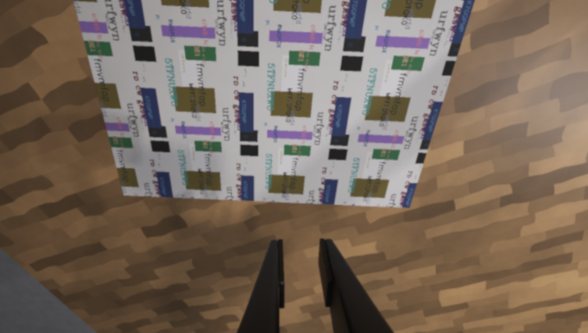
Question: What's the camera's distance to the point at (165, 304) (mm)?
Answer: Around 398 mm.

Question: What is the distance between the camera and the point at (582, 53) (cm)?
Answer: Its depth is about 24.8 cm.

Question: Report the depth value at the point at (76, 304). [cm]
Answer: Approximately 39.5 cm.

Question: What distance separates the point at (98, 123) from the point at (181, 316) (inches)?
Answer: Roughly 11.2 in in a straight line.

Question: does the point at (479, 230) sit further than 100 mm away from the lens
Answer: Yes

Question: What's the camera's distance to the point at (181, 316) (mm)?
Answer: Somewhere near 412 mm.

